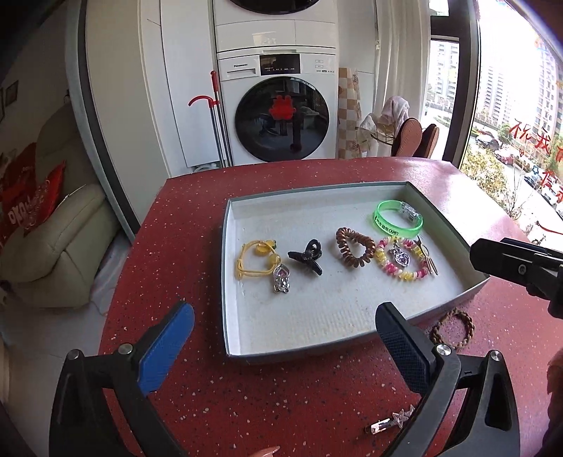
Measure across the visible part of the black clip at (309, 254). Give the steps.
Physical size: about 2.9 cm
Edge pixels: (304, 264), (318, 241)
Size in the image = sqrt((318 - 304)^2 + (264 - 241)^2) = 27 px
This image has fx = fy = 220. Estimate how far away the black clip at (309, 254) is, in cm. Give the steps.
Depth = focal length * physical size / size in the image = 220 * 2.9 / 27 = 23.6 cm
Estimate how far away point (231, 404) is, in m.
0.141
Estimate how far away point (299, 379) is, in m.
0.157
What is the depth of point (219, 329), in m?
0.195
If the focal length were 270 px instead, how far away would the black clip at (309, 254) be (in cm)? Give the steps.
Depth = focal length * physical size / size in the image = 270 * 2.9 / 27 = 29.0 cm
